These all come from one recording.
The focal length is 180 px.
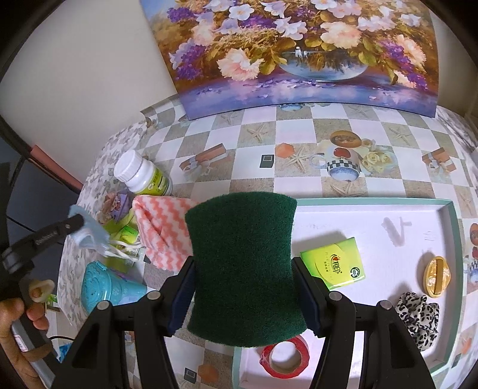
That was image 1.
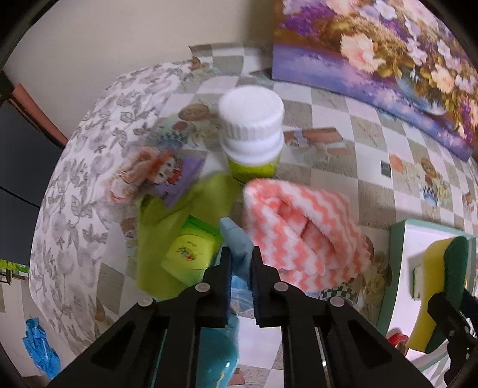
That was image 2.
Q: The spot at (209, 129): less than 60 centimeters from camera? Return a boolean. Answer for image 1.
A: True
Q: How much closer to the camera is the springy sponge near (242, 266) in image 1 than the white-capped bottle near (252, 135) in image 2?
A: 2.7 centimeters.
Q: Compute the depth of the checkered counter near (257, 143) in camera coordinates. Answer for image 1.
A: ~29.3 centimeters.
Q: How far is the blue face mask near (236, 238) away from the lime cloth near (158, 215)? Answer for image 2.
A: ~11.1 centimeters.
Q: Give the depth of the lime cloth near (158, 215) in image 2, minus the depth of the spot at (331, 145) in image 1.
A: -6.0 centimeters.
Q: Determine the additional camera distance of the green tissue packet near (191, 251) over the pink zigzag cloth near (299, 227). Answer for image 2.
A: ~2.5 centimeters.
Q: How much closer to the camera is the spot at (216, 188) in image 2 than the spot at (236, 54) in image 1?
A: 4.2 centimeters.
